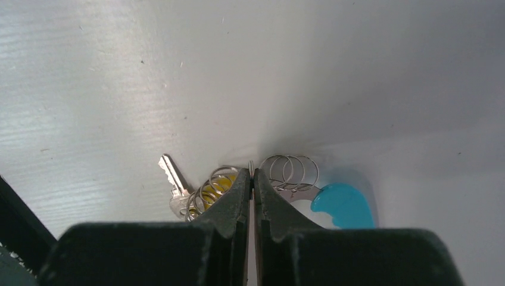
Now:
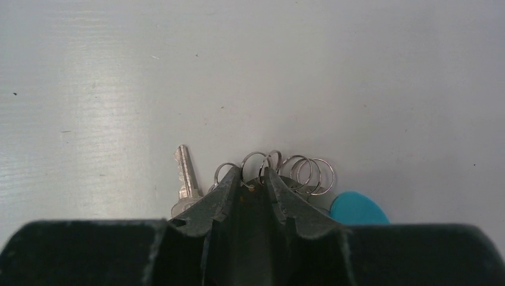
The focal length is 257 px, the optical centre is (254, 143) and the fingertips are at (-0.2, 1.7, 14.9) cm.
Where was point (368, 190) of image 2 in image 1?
[354, 179]
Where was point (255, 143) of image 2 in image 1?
[242, 146]
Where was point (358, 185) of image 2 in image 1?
[344, 176]
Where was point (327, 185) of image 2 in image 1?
[313, 178]
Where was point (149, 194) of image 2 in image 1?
[138, 193]
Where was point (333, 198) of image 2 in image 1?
[317, 191]
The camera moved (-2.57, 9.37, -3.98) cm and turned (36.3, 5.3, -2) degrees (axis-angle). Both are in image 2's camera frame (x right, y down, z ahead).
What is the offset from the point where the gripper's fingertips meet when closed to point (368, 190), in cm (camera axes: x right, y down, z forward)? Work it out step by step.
In image 1: (354, 179)
Lens distortion: small
With the camera's turn undone = (354, 179) rotated by (-36.3, -5.3, 2) degrees = (353, 392)
Disparity in y = 392 - 190 = 202 px
Pixels from centre = 392 - 143 = 249 px
Depth = (focal length · move down - pixels from centre · move ahead) / disparity = (257 · 9.37 - 249 · (-3.98)) / 202 = (2408.09 - (-991.02)) / 202 = 3399.11 / 202 = 16.8 cm
Right of the camera = (x - centre x) · depth / focal length = (368 - 254) · 16.8 / 257 = 7.5 cm
Down from the camera = (y - centre y) · depth / focal length = (190 - 143) · 16.8 / 257 = 3.1 cm
Offset = (right, down, depth) - fingertips = (7.5, 3.1, 16.8) - (-0.2, 1.7, 14.9) = (7.7, 1.4, 1.9) cm
Would the fingertips close on that exact spot? no
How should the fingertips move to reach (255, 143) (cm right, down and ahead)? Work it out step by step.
In image 1: (242, 146)
Lens distortion: small
With the camera's turn undone = (242, 146) rotated by (-36.3, -5.3, 2) degrees = (207, 337)
Disparity in y = 337 - 143 = 194 px
Pixels from centre = 337 - 143 = 194 px
Depth = (focal length · move down - pixels from centre · move ahead) / disparity = (257 · 9.37 - 194 · (-3.98)) / 194 = (2408.09 - (-772.12)) / 194 = 3180.21 / 194 = 16.4 cm
Right of the camera = (x - centre x) · depth / focal length = (255 - 254) · 16.4 / 257 = 0.1 cm
Down from the camera = (y - centre y) · depth / focal length = (143 - 143) · 16.4 / 257 = 0.0 cm
Offset = (right, down, depth) - fingertips = (0.1, 0.0, 16.4) - (-0.2, 1.7, 14.9) = (0.3, -1.7, 1.5) cm
Would the fingertips close on that exact spot? no
